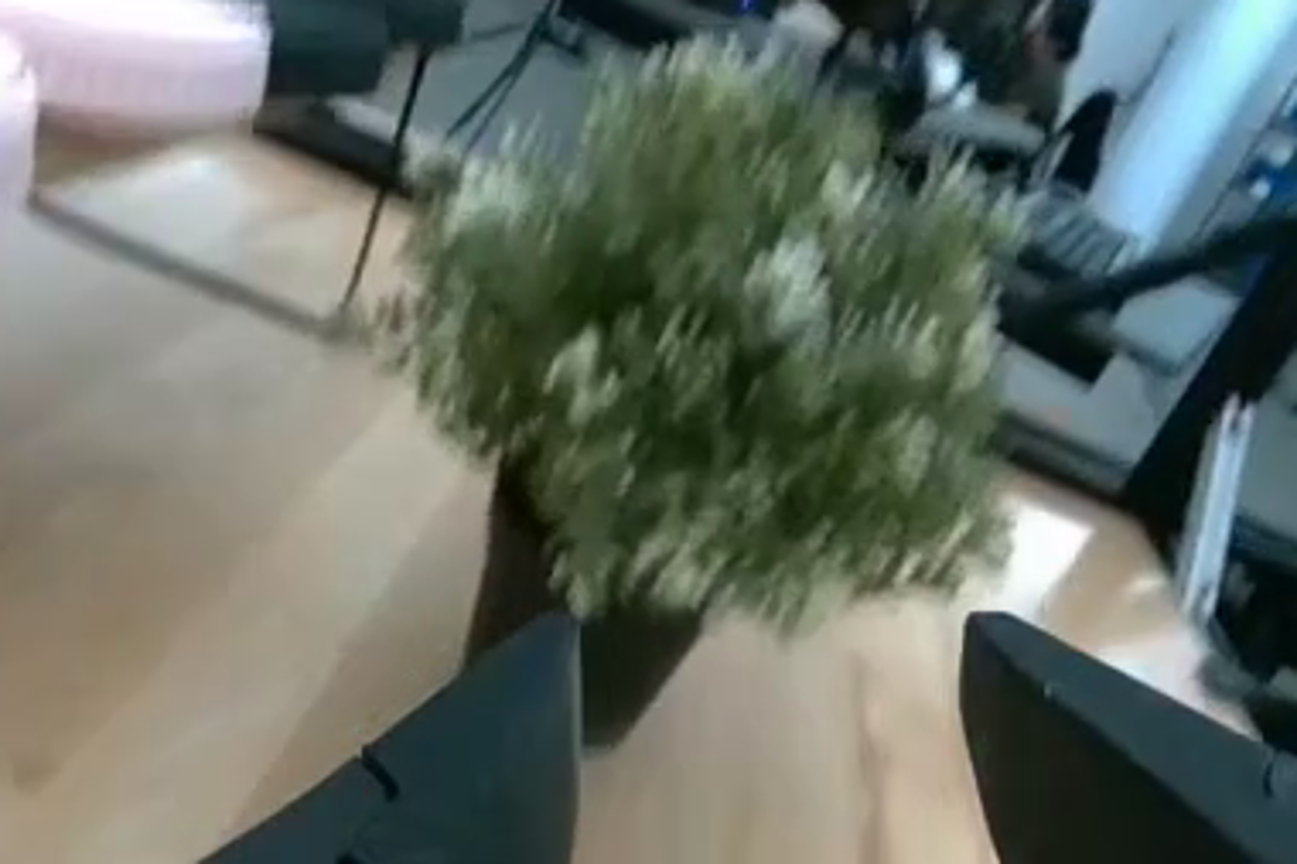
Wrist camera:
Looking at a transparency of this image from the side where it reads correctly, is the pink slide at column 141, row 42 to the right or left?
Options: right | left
left

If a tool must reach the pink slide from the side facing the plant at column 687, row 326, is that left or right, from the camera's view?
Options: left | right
right

